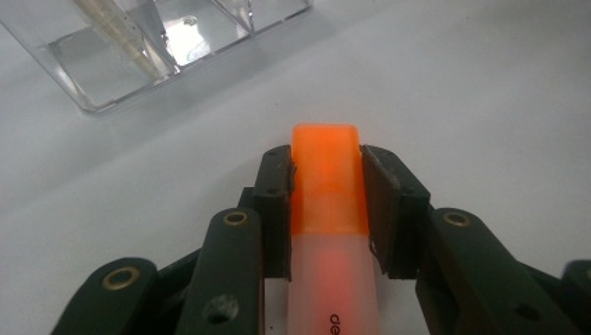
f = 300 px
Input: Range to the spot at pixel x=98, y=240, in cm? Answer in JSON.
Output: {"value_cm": 10.1}
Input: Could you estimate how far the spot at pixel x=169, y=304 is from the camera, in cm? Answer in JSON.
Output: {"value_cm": 6.1}
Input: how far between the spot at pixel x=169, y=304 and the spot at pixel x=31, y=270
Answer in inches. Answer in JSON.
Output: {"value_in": 2.7}
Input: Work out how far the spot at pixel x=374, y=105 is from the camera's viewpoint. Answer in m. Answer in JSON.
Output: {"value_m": 0.131}
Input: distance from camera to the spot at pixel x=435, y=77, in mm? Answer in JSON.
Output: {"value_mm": 140}
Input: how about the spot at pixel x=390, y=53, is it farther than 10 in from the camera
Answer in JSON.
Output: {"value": false}
